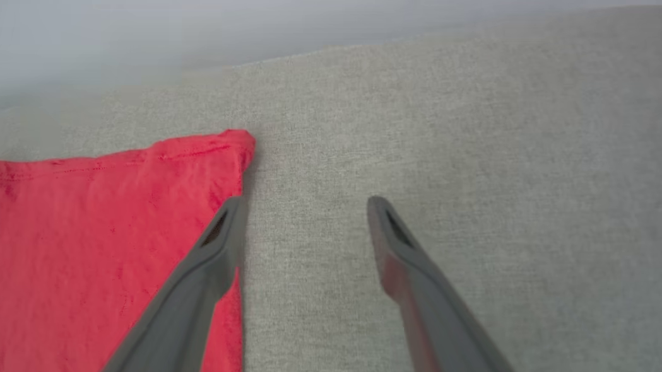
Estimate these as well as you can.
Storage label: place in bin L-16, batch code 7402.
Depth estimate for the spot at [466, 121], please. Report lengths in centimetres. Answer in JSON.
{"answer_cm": 22.8}

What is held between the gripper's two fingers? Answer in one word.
Nothing

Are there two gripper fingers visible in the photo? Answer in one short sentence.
Yes, two gripper fingers are visible.

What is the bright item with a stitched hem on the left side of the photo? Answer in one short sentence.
It is a piece of red cloth.

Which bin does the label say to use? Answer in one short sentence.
The label says to use bin L-16.

